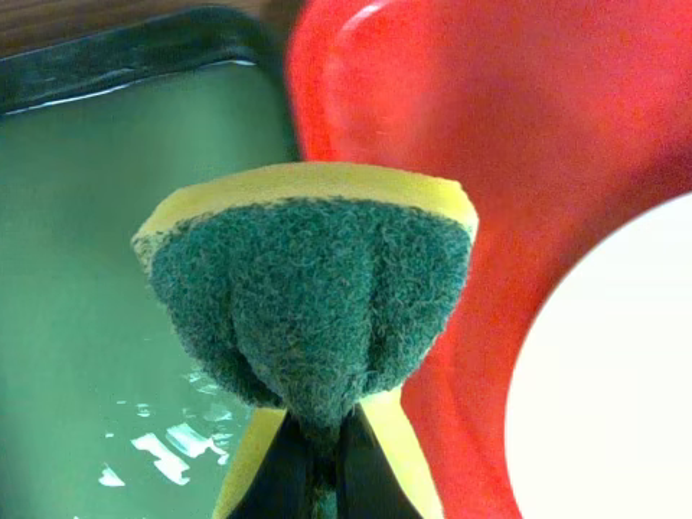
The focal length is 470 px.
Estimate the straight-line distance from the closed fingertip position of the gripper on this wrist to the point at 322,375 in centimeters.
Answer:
2.4

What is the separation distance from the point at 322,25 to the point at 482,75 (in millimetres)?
67

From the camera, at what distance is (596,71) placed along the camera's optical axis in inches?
7.49

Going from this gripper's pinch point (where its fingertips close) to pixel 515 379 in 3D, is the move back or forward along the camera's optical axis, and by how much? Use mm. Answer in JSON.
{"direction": "forward", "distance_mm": 107}

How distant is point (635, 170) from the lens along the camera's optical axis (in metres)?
0.19

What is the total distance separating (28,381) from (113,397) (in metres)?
0.04

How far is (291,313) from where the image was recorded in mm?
75

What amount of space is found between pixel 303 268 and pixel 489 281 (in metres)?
0.14

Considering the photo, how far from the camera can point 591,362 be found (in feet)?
0.66

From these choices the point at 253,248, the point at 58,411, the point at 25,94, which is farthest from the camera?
the point at 58,411

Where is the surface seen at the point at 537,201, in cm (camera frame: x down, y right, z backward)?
(-2.4, 7.9, -19.6)

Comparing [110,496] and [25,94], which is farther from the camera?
[110,496]

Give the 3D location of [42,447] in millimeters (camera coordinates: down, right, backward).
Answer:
(85, -138, -206)

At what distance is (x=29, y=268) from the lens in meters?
0.20

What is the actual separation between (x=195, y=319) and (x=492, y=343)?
153 millimetres

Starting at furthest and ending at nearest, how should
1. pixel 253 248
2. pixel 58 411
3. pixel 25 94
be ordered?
pixel 58 411
pixel 25 94
pixel 253 248

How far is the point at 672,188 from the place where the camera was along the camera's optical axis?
195mm

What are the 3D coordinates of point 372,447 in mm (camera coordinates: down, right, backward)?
(29, 4, -72)

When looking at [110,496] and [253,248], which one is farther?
[110,496]

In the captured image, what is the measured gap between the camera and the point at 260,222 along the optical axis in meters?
0.07

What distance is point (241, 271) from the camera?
75 millimetres

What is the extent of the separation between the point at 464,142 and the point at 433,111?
0.059 ft

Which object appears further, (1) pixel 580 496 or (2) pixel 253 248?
(1) pixel 580 496

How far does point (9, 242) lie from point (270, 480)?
0.19 meters

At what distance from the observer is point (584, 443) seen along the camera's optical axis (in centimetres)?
20.4

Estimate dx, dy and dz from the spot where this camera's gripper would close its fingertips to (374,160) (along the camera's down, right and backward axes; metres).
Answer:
(-0.075, 0.016, -0.099)

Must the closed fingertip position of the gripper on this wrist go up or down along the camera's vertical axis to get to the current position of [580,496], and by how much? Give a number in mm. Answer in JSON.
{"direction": "down", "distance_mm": 70}
